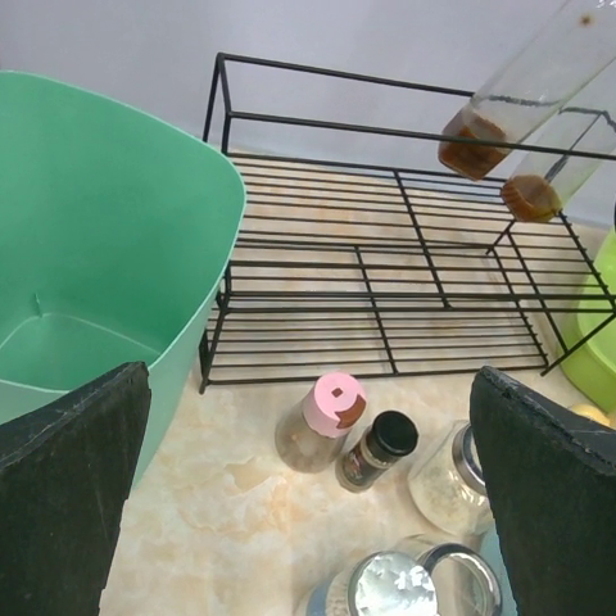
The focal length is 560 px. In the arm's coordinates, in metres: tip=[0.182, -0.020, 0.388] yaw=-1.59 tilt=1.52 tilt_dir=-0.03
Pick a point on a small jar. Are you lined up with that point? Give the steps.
Small jar: at (324, 416)
Where the gripper would land if it went straight down: (178, 610)
Error right in the picture ≈ 0.091 m
Error up in the picture ≈ 0.133 m
Picture right, in the arm's axes = (cos(yaw), sin(yaw)) = (cos(-1.59), sin(-1.59)) = (-0.019, -1.000)
Picture up, in the arm's axes = (-sin(yaw), cos(yaw)) = (1.000, -0.019)
Move = error right · picture right + error up · picture up = 0.091 · (-0.019, -1.000) + 0.133 · (1.000, -0.019) = (0.131, -0.094) m
New position = tip + move = (0.182, -0.020) + (0.131, -0.094) = (0.313, -0.114) m
Length of the move = √(0.131² + (-0.094)²) = 0.161 m
Lined up (within 0.02 m)? 0.161 ≥ 0.02, so no
